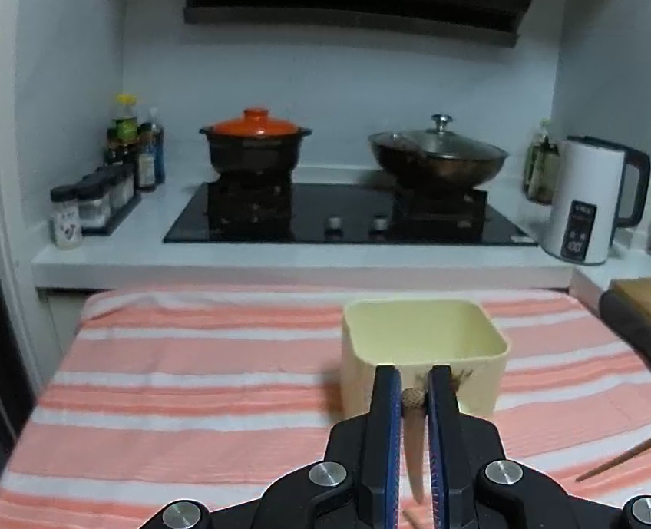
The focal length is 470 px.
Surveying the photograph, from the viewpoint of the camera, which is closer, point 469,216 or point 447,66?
point 469,216

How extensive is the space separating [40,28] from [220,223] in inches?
21.50

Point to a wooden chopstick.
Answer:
(415,458)

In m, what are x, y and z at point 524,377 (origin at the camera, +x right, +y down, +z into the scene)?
(0.270, 0.158, 0.599)

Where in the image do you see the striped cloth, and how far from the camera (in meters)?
(183,405), 0.541 meters

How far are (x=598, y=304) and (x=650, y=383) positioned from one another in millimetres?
201

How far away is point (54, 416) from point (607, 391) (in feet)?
2.371

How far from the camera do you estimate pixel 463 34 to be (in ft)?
3.894

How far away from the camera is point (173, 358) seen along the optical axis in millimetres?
622

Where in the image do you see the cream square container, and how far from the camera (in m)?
(475, 389), 0.454 m

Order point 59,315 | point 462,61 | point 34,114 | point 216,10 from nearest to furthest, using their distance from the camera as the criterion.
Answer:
1. point 34,114
2. point 59,315
3. point 216,10
4. point 462,61

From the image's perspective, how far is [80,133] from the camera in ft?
3.085

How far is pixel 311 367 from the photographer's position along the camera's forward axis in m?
0.624

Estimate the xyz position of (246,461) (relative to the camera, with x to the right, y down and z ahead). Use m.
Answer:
(-0.089, 0.204, 0.464)

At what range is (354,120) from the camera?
127.5 centimetres

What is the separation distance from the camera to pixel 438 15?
42.27 inches

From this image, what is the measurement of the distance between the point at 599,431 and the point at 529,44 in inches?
45.35

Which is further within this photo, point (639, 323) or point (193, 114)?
point (193, 114)

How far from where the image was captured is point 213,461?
45.9cm

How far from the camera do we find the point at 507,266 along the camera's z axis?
2.683ft
